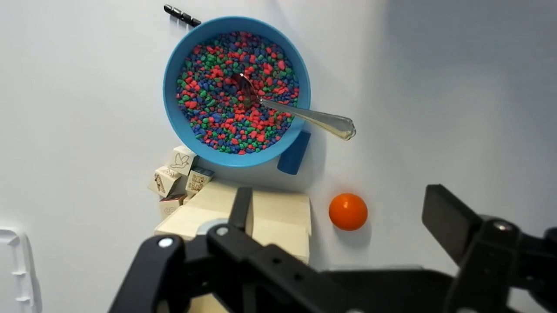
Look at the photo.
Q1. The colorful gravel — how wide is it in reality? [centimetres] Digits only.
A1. 15.1

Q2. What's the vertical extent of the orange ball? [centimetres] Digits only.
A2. 4.5

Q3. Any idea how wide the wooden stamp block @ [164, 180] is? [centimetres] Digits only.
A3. 3.3

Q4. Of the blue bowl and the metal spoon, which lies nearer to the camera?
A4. metal spoon

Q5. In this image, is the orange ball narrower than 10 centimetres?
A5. Yes.

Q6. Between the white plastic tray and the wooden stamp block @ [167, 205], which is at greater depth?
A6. white plastic tray

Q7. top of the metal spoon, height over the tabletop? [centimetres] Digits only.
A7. 11.8

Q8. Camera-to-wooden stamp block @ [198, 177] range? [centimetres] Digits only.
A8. 45.3

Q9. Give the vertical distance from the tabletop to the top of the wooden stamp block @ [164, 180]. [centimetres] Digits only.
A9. 2.5

